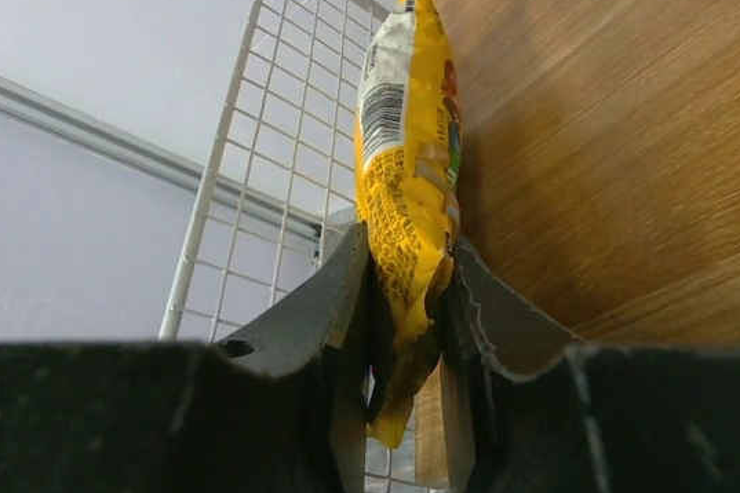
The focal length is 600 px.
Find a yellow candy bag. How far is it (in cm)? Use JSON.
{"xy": [408, 91], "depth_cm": 14.7}
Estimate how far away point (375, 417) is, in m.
0.11
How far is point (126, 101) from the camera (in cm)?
65.4
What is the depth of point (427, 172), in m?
0.13
